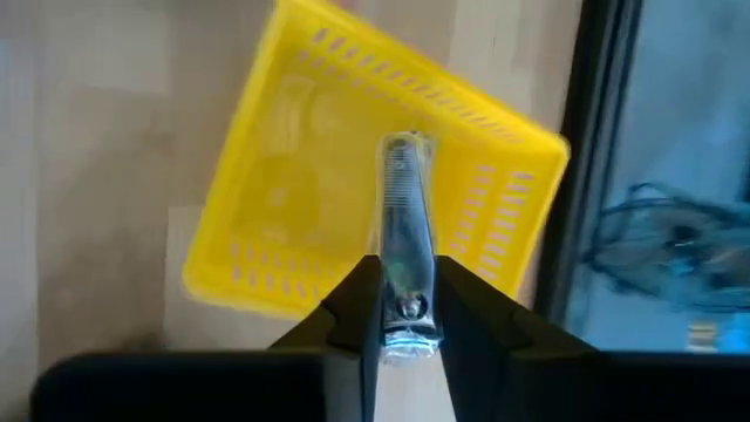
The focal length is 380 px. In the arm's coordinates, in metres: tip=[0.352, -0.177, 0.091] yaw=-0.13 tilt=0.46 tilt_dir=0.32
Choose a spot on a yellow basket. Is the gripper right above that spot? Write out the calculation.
Yellow basket: at (293, 222)
Spot straight below the gripper: (317, 216)
Offset right in the picture ≈ -0.013 m
Offset up in the picture ≈ -0.002 m
Picture right, in the arm's axes = (cos(yaw), sin(yaw)) = (cos(-0.13), sin(-0.13)) = (0.992, -0.130)
Picture up, in the arm's axes = (-sin(yaw), cos(yaw)) = (0.130, 0.992)
Move = offset right × picture right + offset up × picture up = -0.013 × (0.992, -0.130) + (-0.002) × (0.130, 0.992) = (-0.013, 0.000) m
Target = tip + move = (0.352, -0.177) + (-0.013, 0.000) = (0.339, -0.177) m
Length of the move = √((-0.013)² + 0.000²) = 0.013 m
Lined up (within 0.02 m)? 0.013 < 0.02, so yes
